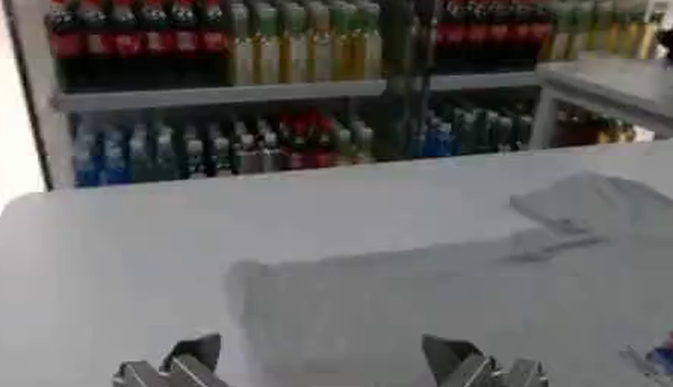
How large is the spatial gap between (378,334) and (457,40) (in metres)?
1.282

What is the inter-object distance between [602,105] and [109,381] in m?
1.281

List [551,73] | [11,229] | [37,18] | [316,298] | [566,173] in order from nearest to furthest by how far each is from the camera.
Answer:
[316,298], [11,229], [566,173], [37,18], [551,73]

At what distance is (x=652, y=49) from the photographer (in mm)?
1740

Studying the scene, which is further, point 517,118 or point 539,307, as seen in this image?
point 517,118

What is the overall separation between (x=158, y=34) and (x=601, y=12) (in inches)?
52.21

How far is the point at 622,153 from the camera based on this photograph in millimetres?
789

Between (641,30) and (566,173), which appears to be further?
(641,30)

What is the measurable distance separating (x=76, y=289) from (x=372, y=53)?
45.63 inches

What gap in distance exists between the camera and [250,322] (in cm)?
38.6

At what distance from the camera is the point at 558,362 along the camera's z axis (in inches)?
14.47

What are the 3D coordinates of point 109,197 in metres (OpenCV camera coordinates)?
(-0.269, 0.004, 0.569)

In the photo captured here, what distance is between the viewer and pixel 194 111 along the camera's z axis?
1500 millimetres

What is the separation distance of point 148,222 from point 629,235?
1.677 ft

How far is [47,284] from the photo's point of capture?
0.411 metres

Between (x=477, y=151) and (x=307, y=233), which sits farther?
(x=477, y=151)

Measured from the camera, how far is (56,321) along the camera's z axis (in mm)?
372

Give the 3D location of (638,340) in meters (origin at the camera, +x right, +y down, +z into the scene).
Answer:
(0.230, 0.113, 0.394)

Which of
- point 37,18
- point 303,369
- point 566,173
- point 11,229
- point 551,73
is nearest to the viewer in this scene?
point 303,369

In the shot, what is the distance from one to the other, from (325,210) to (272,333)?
21.1 centimetres

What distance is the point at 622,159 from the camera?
2.499 feet

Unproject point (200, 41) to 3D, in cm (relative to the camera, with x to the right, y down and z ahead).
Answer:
(-34.6, -38.2, 125.4)

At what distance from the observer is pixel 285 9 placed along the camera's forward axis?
133.5 centimetres
